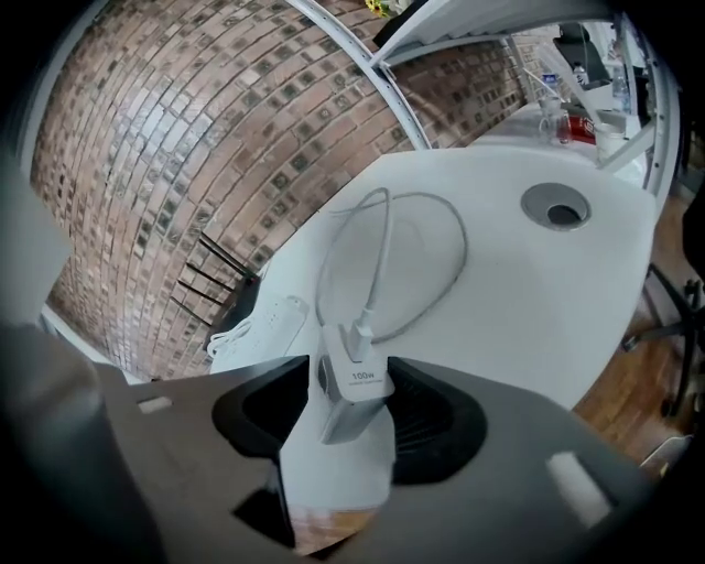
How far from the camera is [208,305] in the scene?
578 mm

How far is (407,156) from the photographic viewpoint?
1.043 feet

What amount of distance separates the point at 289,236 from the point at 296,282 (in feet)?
0.996

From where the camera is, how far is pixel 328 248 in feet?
0.926

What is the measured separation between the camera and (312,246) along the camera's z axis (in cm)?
34.3

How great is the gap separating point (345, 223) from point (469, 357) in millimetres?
281

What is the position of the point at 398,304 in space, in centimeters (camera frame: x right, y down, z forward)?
(3.8, 2.2, 13.3)

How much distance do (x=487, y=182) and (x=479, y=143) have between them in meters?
0.596

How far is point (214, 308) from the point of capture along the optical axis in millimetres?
594

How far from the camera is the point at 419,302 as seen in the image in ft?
0.400

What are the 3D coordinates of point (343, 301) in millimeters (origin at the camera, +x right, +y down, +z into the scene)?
(-9, 25, 179)

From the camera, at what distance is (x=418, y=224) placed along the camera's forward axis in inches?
6.77

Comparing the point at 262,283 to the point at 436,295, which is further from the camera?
the point at 262,283

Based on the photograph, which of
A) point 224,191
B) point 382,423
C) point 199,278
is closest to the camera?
point 382,423

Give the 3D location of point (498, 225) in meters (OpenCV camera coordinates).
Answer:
(0.121, -0.044, 0.108)

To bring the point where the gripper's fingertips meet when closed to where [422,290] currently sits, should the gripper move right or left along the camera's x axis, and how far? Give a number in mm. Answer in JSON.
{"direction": "right", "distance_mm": 63}

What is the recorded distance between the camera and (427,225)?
16.1 centimetres

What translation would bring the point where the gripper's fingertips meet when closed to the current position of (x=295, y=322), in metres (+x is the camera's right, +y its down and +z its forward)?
(-0.066, 0.004, 0.101)

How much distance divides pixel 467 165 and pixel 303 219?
46.1cm

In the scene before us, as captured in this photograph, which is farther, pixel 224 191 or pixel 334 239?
pixel 224 191

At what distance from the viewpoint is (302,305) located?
0.221 m

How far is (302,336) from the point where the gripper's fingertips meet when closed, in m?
0.099

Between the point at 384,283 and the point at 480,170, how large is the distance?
7.31 inches

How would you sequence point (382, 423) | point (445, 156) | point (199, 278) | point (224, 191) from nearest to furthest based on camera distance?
1. point (382, 423)
2. point (445, 156)
3. point (224, 191)
4. point (199, 278)

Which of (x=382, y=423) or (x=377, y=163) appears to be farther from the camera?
(x=377, y=163)

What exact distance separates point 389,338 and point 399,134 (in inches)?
23.51

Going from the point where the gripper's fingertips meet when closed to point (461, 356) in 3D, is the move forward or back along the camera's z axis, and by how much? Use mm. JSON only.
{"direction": "back", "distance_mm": 23}
